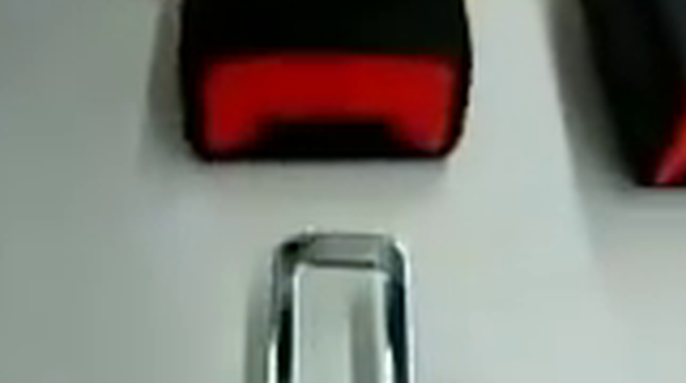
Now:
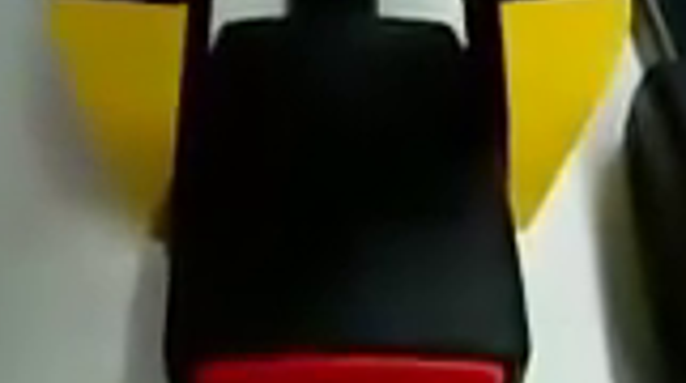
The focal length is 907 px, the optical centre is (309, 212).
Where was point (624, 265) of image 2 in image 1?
[571, 38]
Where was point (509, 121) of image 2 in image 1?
out of view
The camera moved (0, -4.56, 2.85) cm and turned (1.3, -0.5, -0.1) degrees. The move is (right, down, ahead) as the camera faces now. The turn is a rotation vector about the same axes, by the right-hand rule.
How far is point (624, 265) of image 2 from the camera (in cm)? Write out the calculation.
Match in image 1: (571, 38)
Lens distortion: too large to triangulate
Estimated depth ≈ 17.0 cm
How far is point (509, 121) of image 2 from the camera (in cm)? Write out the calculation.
Match in image 1: out of view, so can't triangulate
Estimated depth ≈ 15.0 cm
